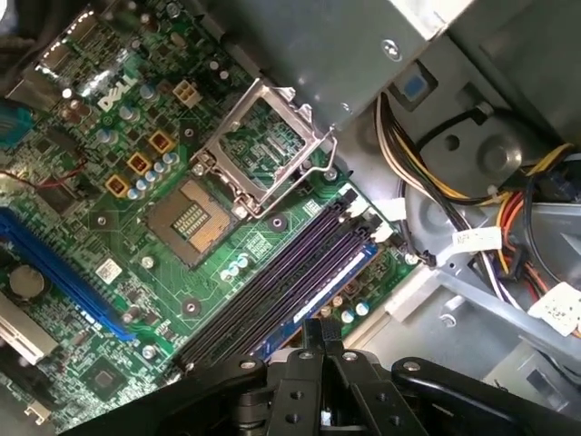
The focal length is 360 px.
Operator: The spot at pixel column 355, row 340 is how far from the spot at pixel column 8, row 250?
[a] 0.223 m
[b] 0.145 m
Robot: a
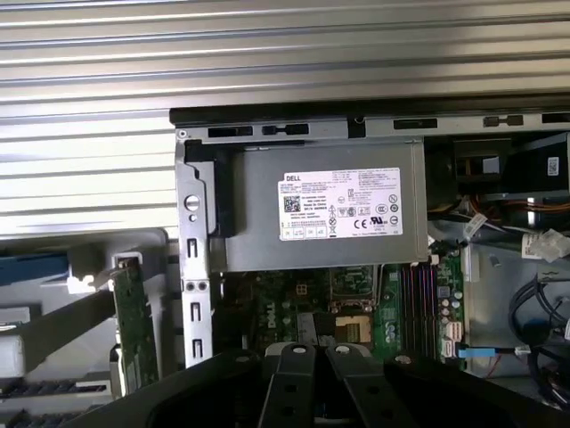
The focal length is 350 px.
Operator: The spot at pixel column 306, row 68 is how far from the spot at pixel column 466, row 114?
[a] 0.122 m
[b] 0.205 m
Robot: b
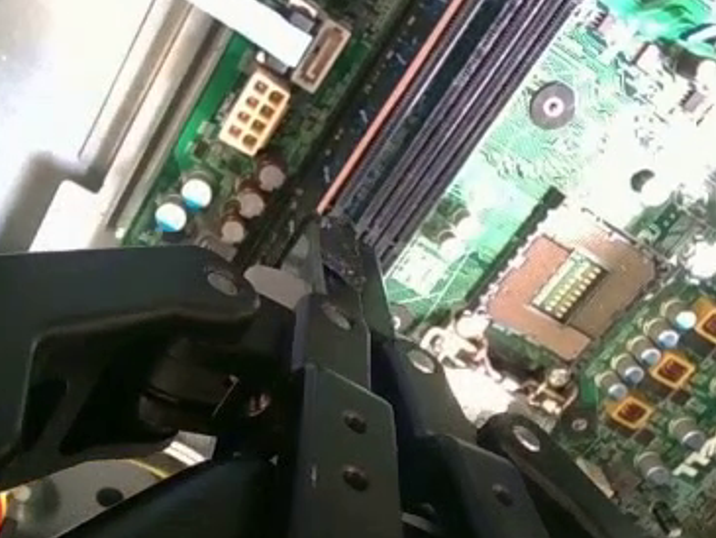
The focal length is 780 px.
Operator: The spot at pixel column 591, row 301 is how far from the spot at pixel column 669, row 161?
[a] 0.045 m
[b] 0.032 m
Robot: a
